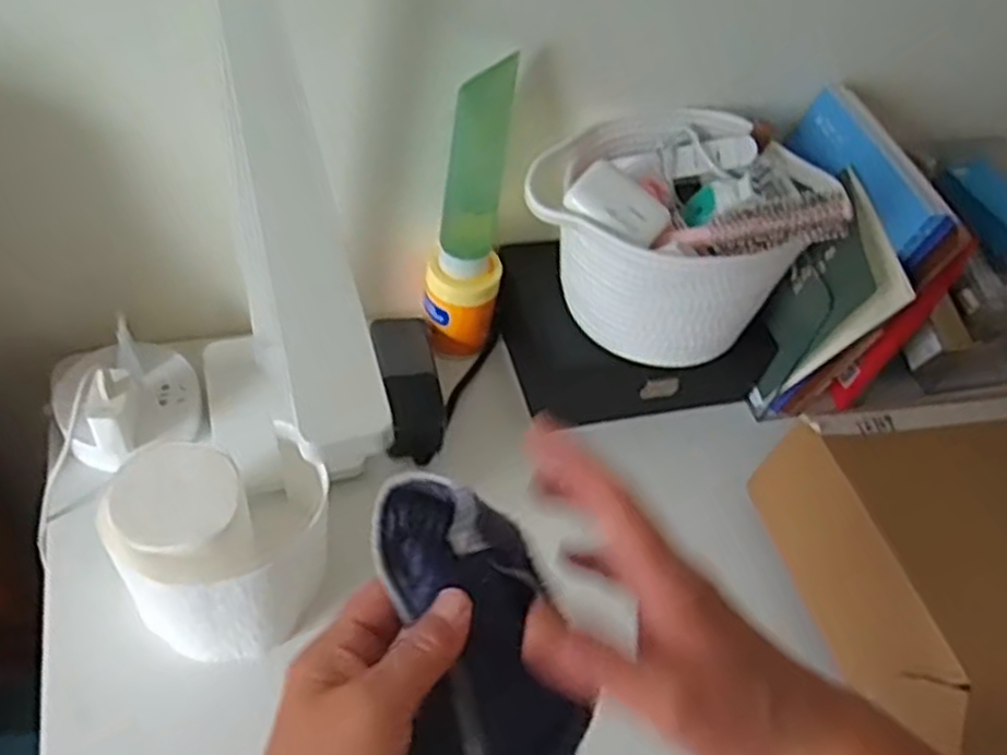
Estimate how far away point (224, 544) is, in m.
0.553
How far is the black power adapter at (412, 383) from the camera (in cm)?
78.6
